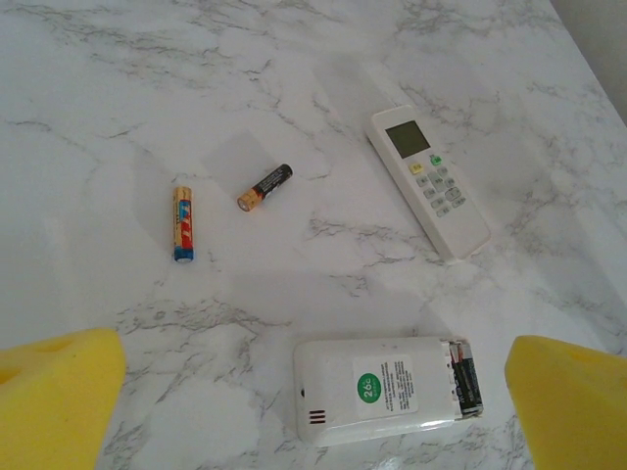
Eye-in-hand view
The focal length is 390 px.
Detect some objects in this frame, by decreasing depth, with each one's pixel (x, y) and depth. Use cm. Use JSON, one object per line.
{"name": "white remote control", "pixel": [428, 183], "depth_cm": 29.5}
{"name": "battery", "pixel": [468, 393], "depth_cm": 24.2}
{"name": "battery", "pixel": [256, 195], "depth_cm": 23.4}
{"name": "battery", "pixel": [183, 249], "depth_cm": 20.4}

